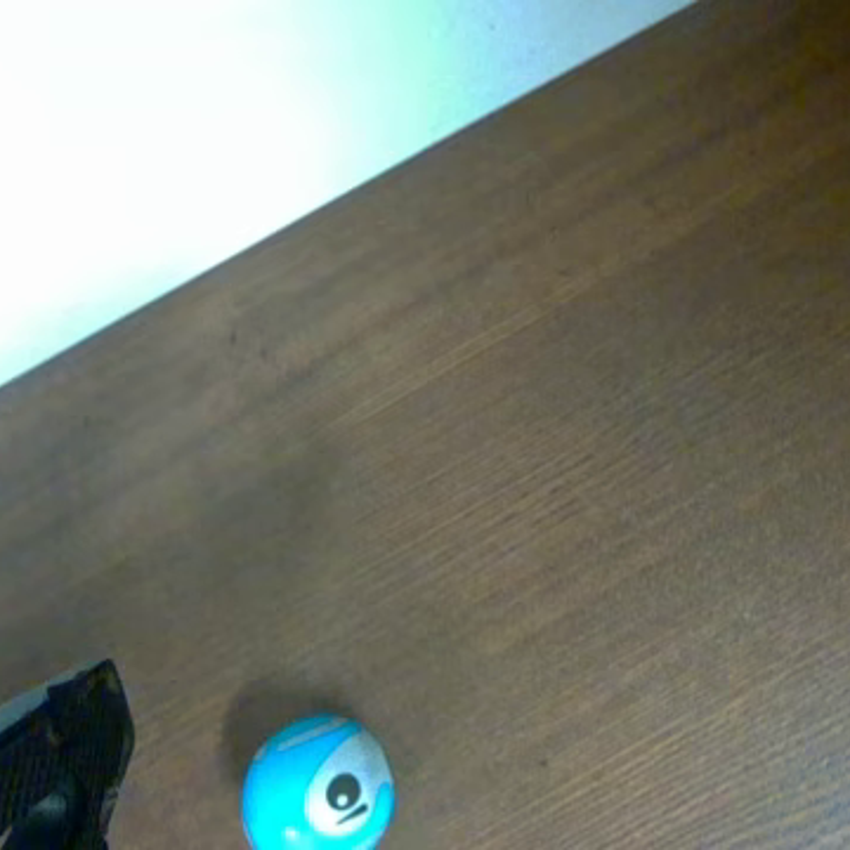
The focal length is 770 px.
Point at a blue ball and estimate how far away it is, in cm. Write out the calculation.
Location: (322, 794)
Opposite edges: (246, 782), (393, 782)
Span in the image = 393 − 246 = 147 px
Physical span ≈ 5.6 cm
Depth = focal length × physical span / span in the image = 770 × 5.6 / 147 = 29.3 cm
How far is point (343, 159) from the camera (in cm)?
45.5
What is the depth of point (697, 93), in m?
0.46
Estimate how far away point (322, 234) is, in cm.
46.5
